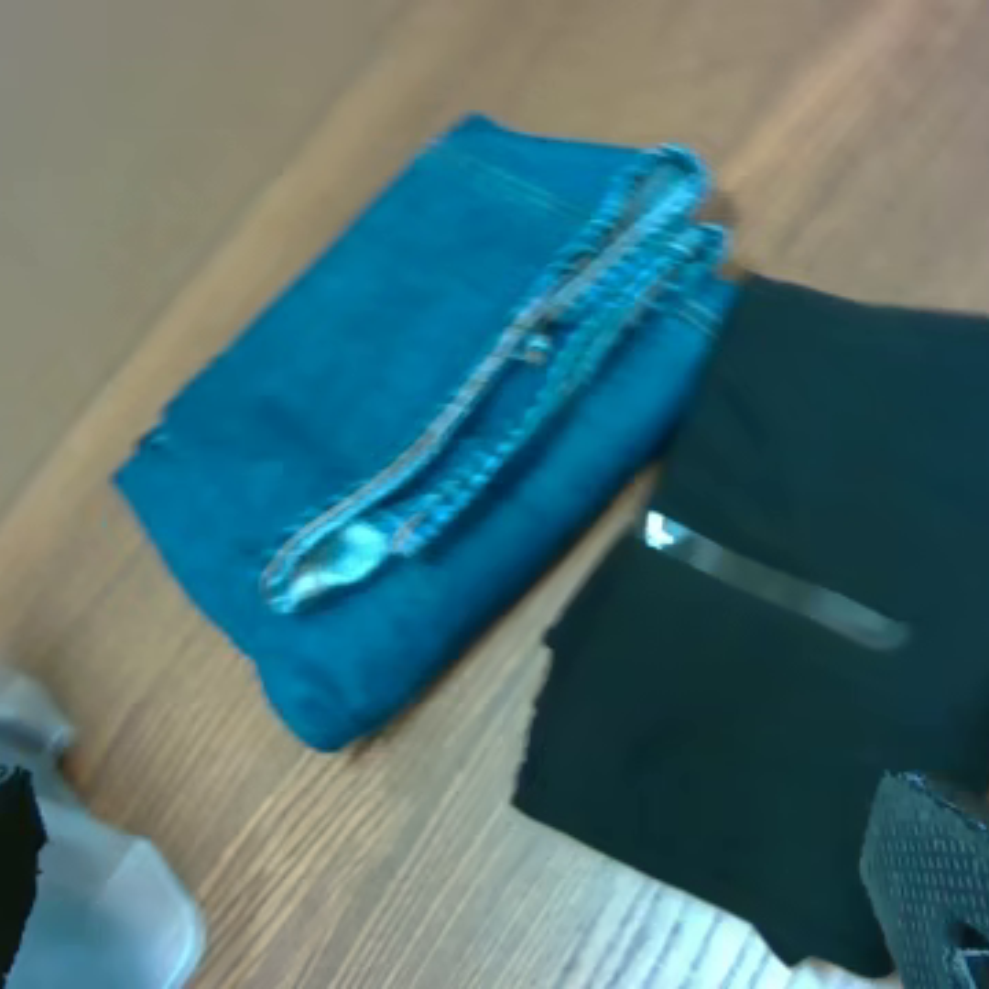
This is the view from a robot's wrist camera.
the denim at pixel (x=364, y=479) - width: 327 mm
far object the black cloth at pixel (x=907, y=443) vs the denim at pixel (x=364, y=479): The denim
